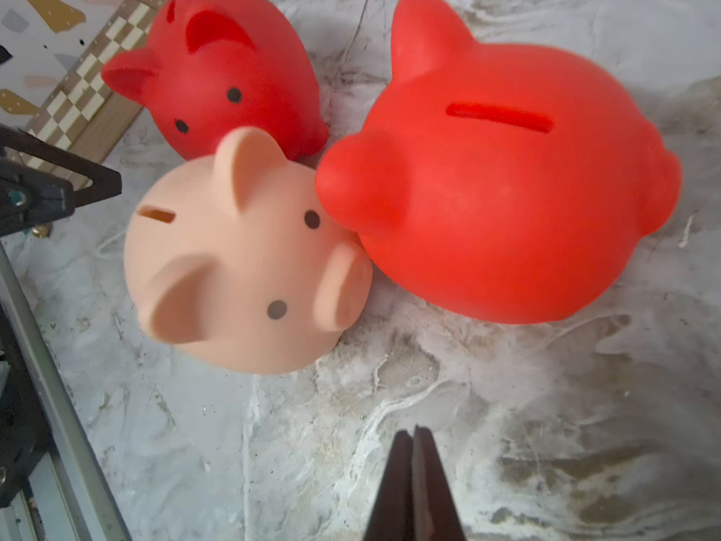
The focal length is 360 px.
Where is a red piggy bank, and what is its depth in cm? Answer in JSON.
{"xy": [504, 180], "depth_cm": 10.1}
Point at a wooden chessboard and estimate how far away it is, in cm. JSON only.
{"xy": [84, 118], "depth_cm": 36.3}
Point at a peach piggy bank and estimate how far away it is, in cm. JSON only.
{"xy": [247, 276], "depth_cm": 13.6}
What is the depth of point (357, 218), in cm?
11.3
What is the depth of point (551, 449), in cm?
15.9
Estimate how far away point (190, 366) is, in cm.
24.7
